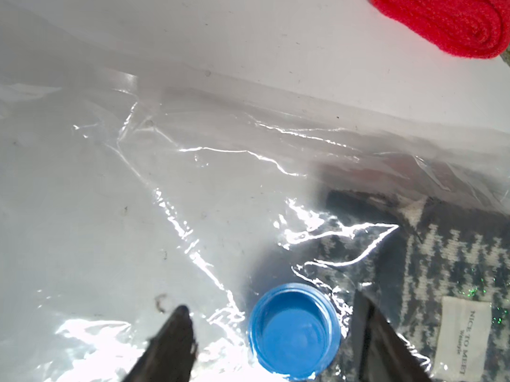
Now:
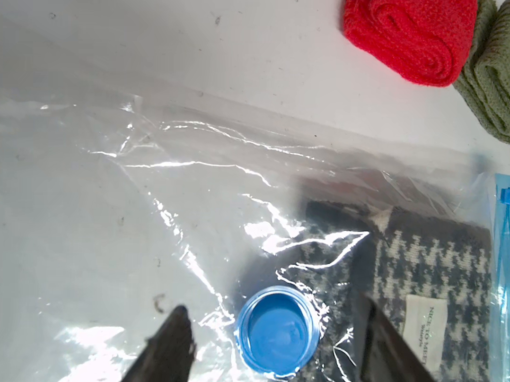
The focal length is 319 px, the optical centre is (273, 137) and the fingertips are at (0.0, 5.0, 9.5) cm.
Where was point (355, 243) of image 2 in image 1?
[381, 238]
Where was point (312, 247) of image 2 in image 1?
[332, 241]
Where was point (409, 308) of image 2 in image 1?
[445, 311]
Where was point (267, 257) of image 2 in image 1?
[281, 252]
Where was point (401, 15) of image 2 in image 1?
out of view
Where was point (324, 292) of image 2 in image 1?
[346, 291]
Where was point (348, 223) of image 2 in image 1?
[374, 215]
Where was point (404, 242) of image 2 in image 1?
[441, 238]
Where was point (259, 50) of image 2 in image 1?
[272, 23]
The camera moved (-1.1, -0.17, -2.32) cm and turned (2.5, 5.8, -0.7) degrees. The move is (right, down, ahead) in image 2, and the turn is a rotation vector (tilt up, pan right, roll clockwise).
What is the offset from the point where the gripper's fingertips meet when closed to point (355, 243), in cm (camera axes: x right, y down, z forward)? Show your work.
Match in image 1: (381, 238)
Lens distortion: small
Without the rotation = (381, 238) rotated by (-2.5, -5.8, 0.7) degrees = (346, 252)
Shift in x = 346 - 355 = -9 px, too small to triangulate
Depth ≈ 22.5 cm
Right of the camera ≈ 5.8 cm
Down from the camera ≈ 7.0 cm
From the fingertips = (right, down, depth) - fingertips = (5.8, 7.0, 22.5) - (0.0, 5.0, 9.5) = (5.8, 2.0, 13.0) cm
Is that point where the fingertips would close? no
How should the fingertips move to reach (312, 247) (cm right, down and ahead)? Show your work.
Match in image 1: (332, 241)
Lens distortion: small, but non-square pixels can throw off triangulation
Depth ≈ 23.3 cm
Right of the camera ≈ 2.8 cm
Down from the camera ≈ 7.6 cm
From the fingertips = (right, down, depth) - fingertips = (2.8, 7.6, 23.3) - (0.0, 5.0, 9.5) = (2.8, 2.6, 13.8) cm
Is that point where the fingertips would close? no
